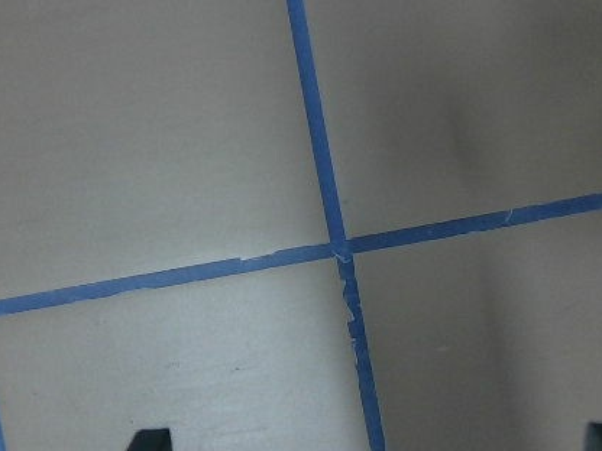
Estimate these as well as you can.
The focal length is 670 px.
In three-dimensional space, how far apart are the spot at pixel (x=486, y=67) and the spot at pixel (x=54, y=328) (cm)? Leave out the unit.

31

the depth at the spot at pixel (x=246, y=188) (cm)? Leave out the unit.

41

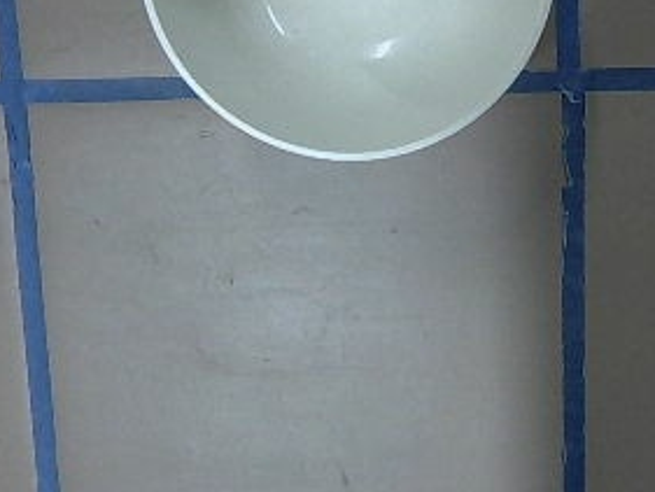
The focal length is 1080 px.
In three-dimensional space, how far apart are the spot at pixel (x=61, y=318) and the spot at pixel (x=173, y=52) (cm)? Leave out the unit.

16

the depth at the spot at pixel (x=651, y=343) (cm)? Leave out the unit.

48

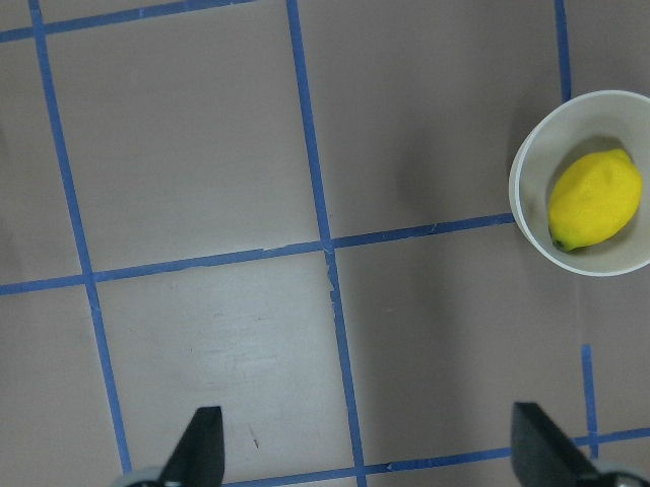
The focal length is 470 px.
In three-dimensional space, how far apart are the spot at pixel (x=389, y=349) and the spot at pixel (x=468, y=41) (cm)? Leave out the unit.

30

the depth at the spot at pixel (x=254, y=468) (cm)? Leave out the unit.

49

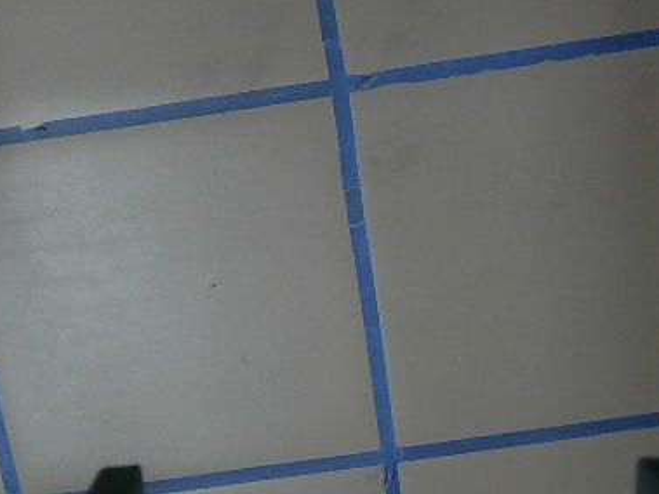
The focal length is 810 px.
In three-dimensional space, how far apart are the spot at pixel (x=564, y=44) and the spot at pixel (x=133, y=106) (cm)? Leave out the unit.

26

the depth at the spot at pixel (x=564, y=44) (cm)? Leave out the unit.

47

